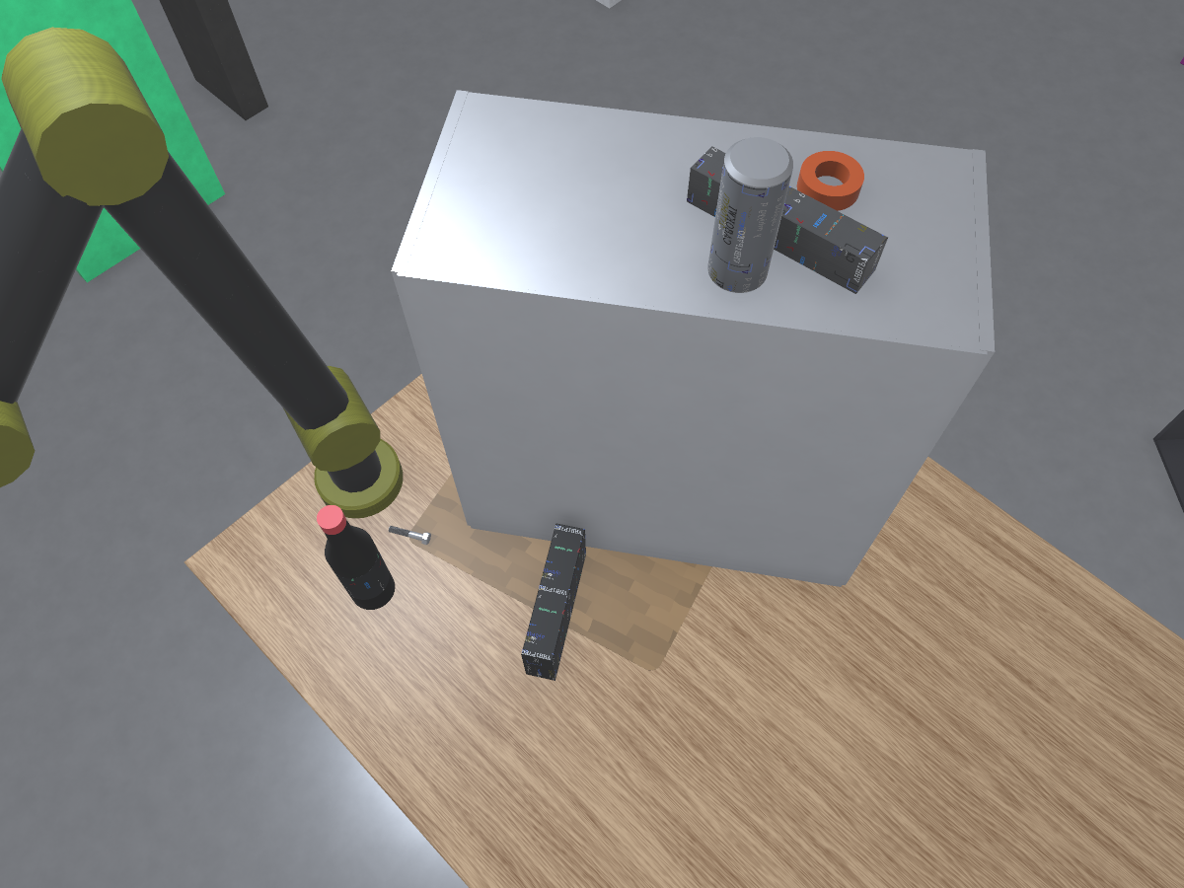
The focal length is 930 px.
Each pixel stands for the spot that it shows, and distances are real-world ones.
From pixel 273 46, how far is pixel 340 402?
2514mm

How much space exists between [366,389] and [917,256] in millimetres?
1851

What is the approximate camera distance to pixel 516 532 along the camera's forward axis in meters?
1.285

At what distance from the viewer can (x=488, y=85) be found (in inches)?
119.56

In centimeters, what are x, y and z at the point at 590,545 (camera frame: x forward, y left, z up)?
(127.9, 0.2, -14.0)

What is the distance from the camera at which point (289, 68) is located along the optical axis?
3.085 m

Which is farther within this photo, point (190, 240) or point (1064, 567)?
point (1064, 567)

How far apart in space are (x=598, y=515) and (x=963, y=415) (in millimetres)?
1549

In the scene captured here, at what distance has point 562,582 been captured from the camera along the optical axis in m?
1.167

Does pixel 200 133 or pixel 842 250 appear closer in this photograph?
pixel 842 250

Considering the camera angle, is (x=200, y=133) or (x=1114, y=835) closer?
(x=1114, y=835)

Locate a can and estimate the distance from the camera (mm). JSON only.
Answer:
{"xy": [749, 213], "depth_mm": 724}

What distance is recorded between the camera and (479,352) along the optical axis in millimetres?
911

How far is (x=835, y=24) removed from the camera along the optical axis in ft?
10.419

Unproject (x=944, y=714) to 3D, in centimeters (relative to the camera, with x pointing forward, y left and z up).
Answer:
(116.9, -44.6, -34.2)

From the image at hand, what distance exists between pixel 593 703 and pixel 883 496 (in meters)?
0.449

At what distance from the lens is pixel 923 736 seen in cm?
115.6

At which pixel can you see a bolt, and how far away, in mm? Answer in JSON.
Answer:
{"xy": [411, 534], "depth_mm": 1284}

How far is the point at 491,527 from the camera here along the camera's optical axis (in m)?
1.285
